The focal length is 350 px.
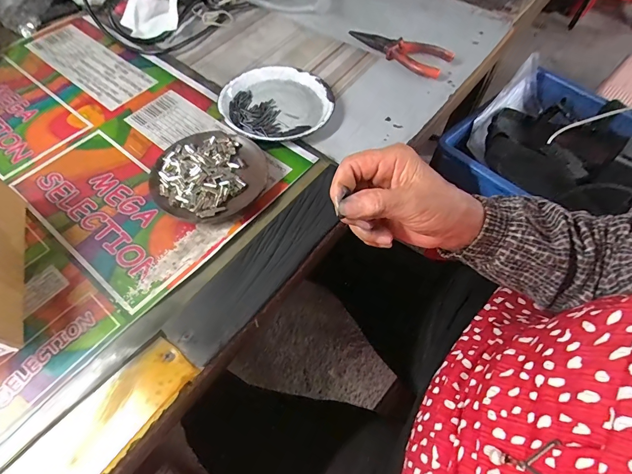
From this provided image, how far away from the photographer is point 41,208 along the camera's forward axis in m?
0.35

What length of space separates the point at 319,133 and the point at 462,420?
0.32m

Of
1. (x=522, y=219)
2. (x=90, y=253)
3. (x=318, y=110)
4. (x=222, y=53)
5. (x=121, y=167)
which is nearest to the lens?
(x=522, y=219)

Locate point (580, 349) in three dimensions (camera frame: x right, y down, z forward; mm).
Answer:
(178, 75, 237)

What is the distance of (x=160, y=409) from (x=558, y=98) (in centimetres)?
73.1

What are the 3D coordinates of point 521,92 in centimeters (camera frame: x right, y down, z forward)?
(34.6, -24.3, 59.2)

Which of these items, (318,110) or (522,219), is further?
(318,110)

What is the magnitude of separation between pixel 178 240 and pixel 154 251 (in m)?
0.02

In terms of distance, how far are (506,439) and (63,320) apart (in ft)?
1.17

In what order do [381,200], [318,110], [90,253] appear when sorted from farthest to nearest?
[318,110], [90,253], [381,200]

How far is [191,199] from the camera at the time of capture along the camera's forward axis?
33.5 centimetres

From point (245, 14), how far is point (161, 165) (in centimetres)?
33.1

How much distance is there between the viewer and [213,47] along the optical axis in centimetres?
49.5

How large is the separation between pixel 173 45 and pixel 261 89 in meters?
0.17

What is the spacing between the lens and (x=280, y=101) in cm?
43.4

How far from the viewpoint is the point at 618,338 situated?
0.22 meters

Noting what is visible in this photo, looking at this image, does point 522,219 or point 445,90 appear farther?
point 445,90

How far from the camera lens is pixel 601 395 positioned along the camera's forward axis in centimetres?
21.2

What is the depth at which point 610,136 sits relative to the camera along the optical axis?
0.58 meters

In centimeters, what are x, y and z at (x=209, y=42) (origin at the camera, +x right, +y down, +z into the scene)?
(-15.1, -27.5, 49.8)

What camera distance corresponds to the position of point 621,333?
221 mm

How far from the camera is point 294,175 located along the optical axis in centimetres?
37.5

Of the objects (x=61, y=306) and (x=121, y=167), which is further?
(x=121, y=167)
